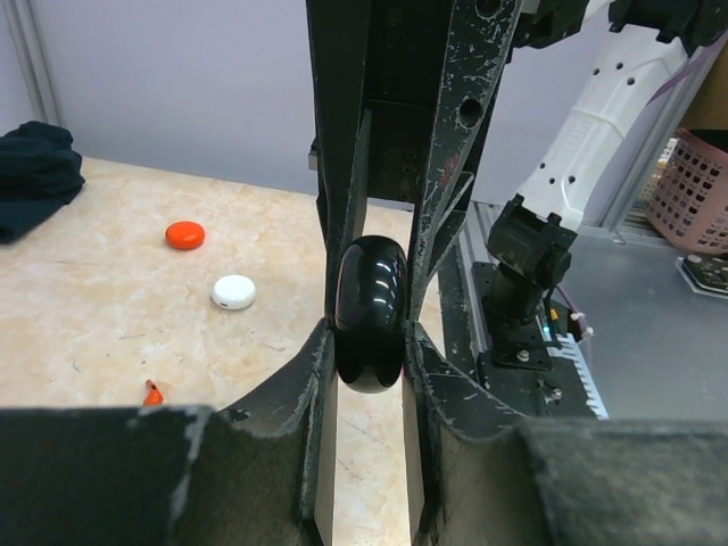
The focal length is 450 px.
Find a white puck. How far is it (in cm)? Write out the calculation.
Location: (233, 292)
Endpoints: (212, 292), (255, 292)
Size in the image = 255 − 212 = 43 px
True size ≈ 4.8 cm
Distance = focal length × true size / size in the image = 450 × 4.8 / 43 = 50.2 cm
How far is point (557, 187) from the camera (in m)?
0.458
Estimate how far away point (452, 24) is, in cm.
14.1
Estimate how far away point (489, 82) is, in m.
0.146
